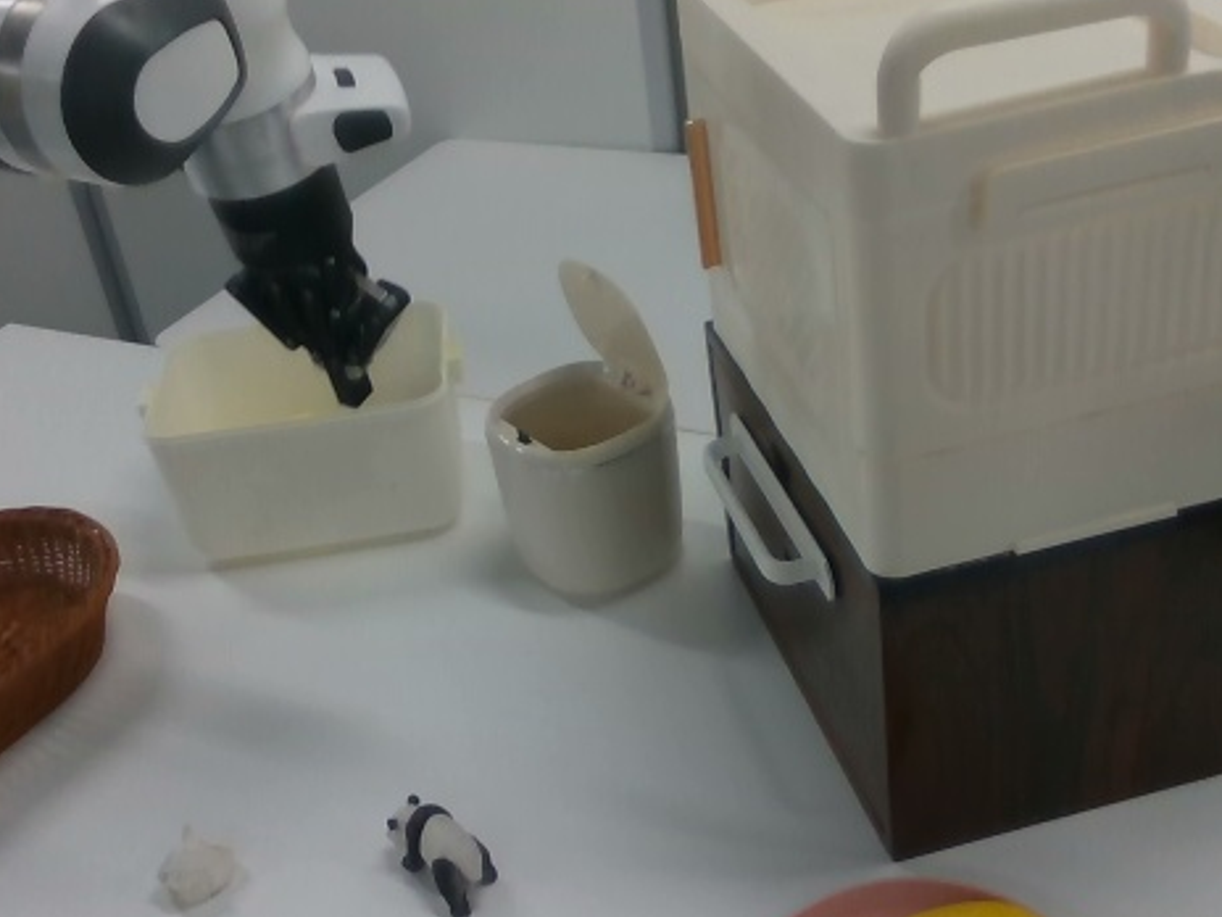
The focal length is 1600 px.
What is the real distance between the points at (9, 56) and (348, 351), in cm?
29.4
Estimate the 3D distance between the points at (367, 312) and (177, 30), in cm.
23.0
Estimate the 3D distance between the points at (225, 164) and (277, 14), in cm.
8.5
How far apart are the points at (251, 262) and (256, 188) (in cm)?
5.9
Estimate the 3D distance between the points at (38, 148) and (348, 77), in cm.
19.1
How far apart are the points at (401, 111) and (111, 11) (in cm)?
18.1
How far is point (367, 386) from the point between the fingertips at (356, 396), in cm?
1.8
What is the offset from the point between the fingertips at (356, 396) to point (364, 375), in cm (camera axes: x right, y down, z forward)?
0.9, -1.2, -2.2
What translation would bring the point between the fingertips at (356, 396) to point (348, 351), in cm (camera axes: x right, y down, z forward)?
0.2, -2.5, -4.3
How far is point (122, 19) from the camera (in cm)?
74.9
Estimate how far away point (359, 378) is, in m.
1.013
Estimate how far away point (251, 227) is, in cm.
90.4
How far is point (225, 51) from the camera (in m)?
0.793
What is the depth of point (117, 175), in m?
0.777
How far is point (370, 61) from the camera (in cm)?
91.1
